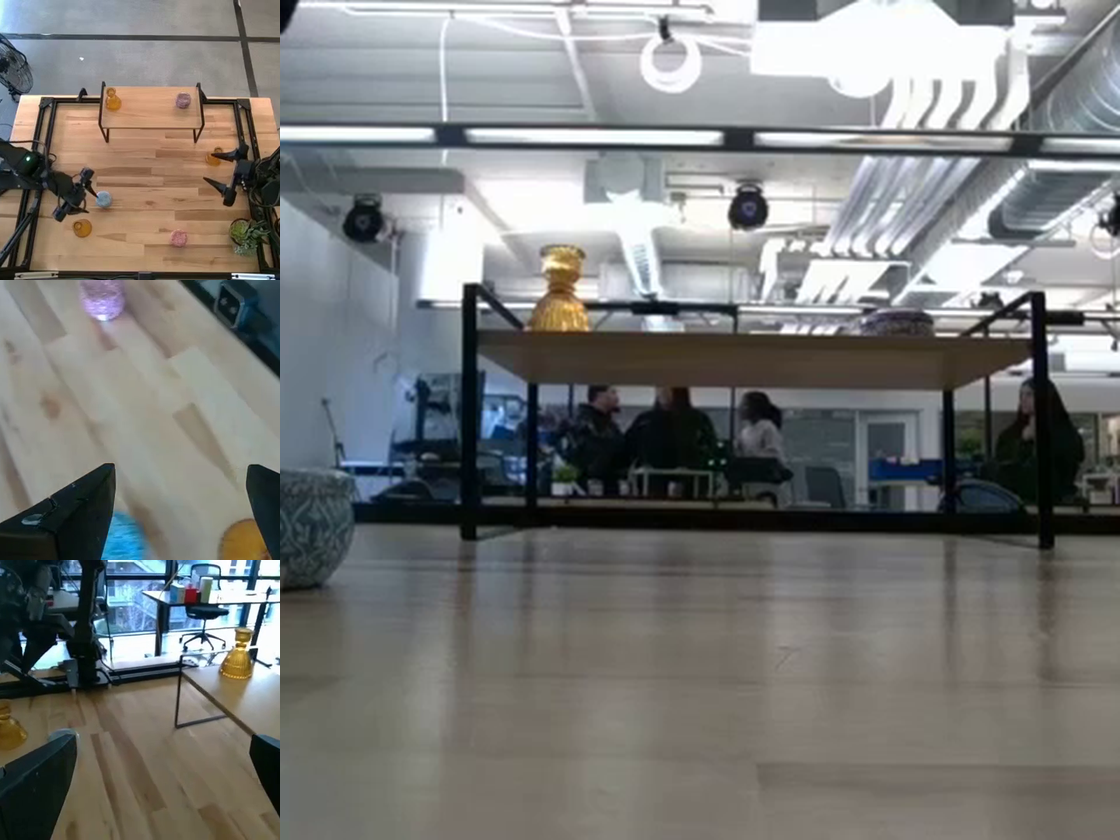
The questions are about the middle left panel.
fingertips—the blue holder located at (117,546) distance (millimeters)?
~177 mm.
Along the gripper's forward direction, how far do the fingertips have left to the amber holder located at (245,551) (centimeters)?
~12.9 cm.
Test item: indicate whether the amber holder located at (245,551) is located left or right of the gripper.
Right.
